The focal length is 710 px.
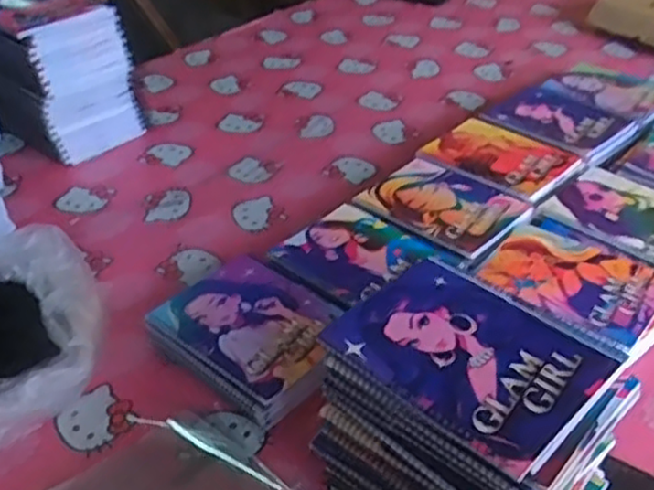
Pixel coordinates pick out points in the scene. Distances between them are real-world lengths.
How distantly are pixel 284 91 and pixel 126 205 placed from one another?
461mm

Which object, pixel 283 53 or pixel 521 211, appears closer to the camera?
pixel 521 211

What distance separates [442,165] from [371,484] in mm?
569

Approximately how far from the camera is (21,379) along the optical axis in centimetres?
71.8

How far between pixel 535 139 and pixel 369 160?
0.269 metres

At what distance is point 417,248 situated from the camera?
0.908 metres

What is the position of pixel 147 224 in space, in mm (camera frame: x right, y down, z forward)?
(-264, -30, 1056)

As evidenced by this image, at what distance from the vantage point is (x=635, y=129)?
1167 mm

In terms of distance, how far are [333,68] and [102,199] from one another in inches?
23.89

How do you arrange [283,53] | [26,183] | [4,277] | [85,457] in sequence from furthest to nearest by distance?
[283,53], [26,183], [4,277], [85,457]

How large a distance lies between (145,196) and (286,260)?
331mm

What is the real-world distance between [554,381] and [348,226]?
45.5 cm

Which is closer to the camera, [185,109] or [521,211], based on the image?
[521,211]

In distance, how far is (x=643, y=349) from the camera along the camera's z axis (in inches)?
30.23

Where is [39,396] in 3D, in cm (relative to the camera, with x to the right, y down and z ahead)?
(-28.4, 14.9, 71.1)

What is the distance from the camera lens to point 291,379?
29.13 inches

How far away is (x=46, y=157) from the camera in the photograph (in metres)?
1.227

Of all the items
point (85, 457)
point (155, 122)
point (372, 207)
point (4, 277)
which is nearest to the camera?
point (85, 457)

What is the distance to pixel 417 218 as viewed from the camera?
963 mm

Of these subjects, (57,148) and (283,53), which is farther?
(283,53)

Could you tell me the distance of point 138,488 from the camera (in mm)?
690

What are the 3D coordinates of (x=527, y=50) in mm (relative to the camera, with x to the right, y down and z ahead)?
(448, -434, 1590)

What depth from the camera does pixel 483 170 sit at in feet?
3.458
